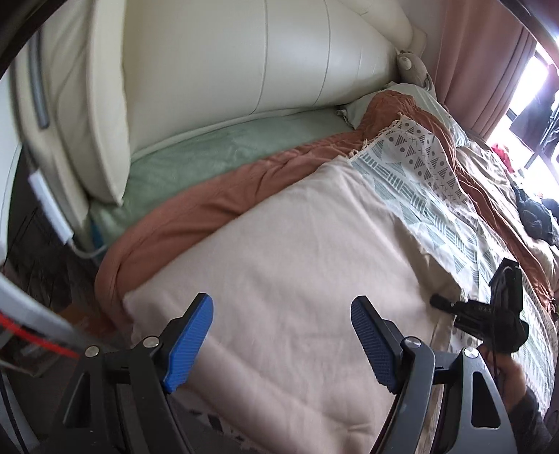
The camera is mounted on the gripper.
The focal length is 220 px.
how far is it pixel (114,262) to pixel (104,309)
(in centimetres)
6.0 cm

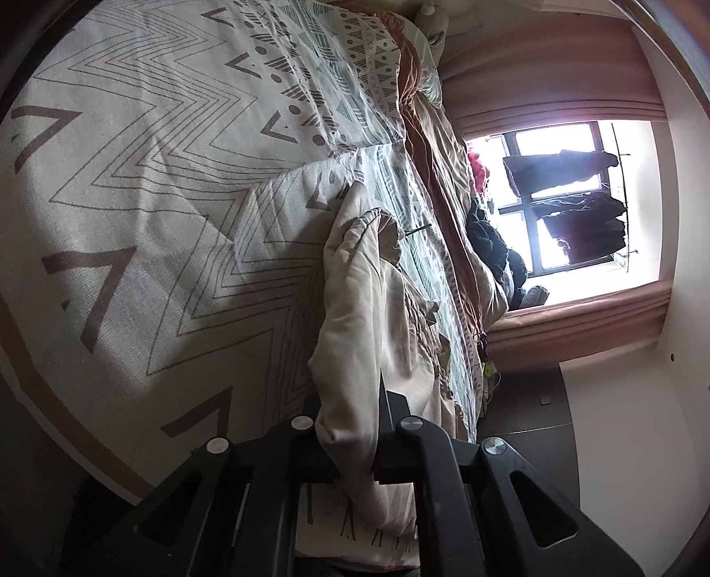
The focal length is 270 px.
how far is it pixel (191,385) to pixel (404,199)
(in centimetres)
54.7 cm

